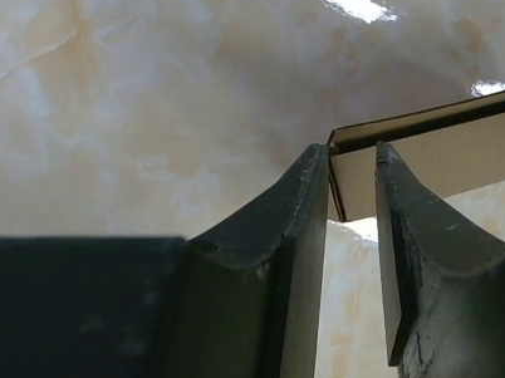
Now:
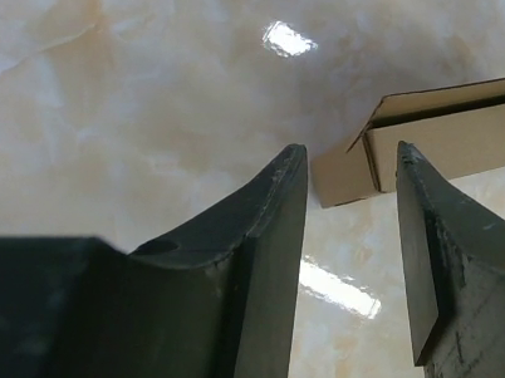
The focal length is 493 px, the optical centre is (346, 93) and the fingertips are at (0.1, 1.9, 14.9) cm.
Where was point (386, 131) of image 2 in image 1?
[348, 156]
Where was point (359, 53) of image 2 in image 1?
[355, 45]
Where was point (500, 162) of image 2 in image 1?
[486, 180]
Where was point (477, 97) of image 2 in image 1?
[458, 111]
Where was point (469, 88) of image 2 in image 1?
[444, 109]
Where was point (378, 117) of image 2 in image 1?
[341, 140]
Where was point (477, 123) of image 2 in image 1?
[456, 138]
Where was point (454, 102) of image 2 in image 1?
[428, 118]
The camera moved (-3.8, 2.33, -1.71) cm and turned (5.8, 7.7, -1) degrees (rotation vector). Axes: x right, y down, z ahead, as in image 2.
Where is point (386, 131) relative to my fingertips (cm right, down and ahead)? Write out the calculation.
Match in image 1: (348, 156)
Lens distortion: small
With the camera's turn undone = (348, 156) rotated by (-5.8, -7.7, 1) degrees = (279, 208)
Disparity in x = 279 - 386 = -107 px
Pixels from centre = 279 - 346 = -67 px
Depth = (focal length × move right - pixels from centre × move ahead) / disparity = (493 × (-3.8) - (-67) × (-1.71)) / (-107) = (-1873.4 - 114.57) / (-107) = -1987.97 / (-107) = 18.6 cm
Right of the camera = (x - centre x) × depth / focal length = (386 - 346) × 18.6 / 493 = 1.5 cm
Down from the camera = (y - centre y) × depth / focal length = (131 - 93) × 18.6 / 493 = 1.4 cm
Offset = (right, down, depth) - fingertips = (1.5, 1.4, 18.6) - (0.1, 1.9, 14.9) = (1.4, -0.5, 3.7) cm
Between the fingers? no
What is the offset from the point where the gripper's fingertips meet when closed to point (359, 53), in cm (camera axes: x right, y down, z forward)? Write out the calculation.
Match in image 1: (355, 45)
Lens distortion: small
With the camera's turn undone = (355, 45) rotated by (-5.8, -7.7, 1) degrees = (289, 95)
Disparity in x = 289 - 359 = -70 px
Pixels from centre = 289 - 346 = -57 px
Depth = (focal length × move right - pixels from centre × move ahead) / disparity = (493 × (-3.8) - (-57) × (-1.71)) / (-70) = (-1873.4 - 97.47) / (-70) = -1970.87 / (-70) = 28.2 cm
Right of the camera = (x - centre x) × depth / focal length = (359 - 346) × 28.2 / 493 = 0.7 cm
Down from the camera = (y - centre y) × depth / focal length = (53 - 93) × 28.2 / 493 = -2.3 cm
Offset = (right, down, depth) - fingertips = (0.7, -2.3, 28.2) - (0.1, 1.9, 14.9) = (0.6, -4.2, 13.3) cm
Between the fingers? no
